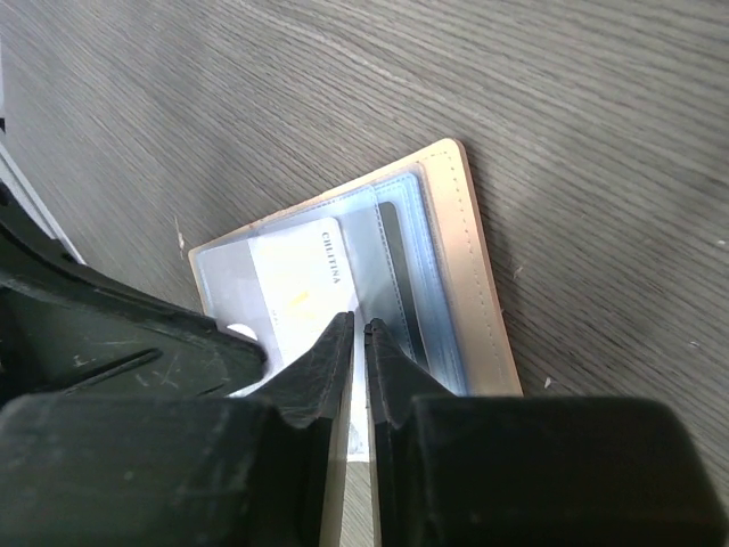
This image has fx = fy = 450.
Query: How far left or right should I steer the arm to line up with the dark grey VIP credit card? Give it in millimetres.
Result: right: 10
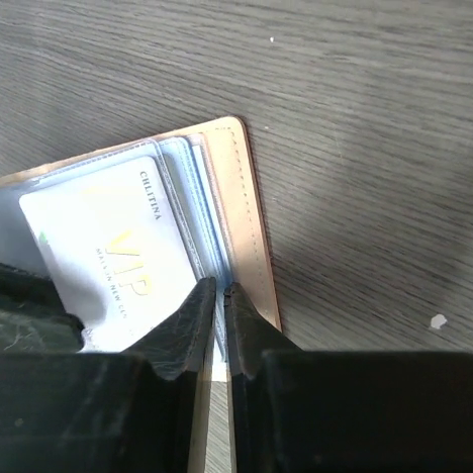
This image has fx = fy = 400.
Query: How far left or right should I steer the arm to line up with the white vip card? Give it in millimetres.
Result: left: 41
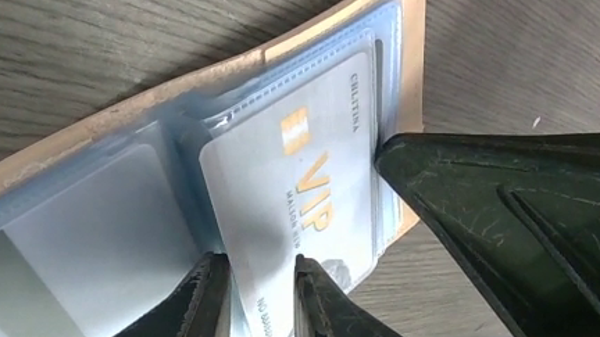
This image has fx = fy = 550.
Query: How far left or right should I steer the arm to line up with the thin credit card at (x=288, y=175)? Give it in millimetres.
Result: right: 8
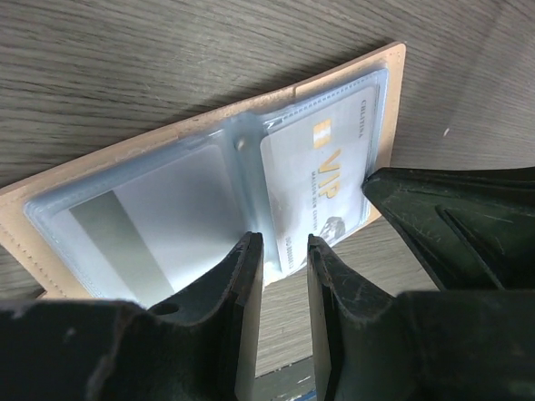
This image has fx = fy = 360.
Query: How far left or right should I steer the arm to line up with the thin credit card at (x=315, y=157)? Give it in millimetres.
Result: right: 13
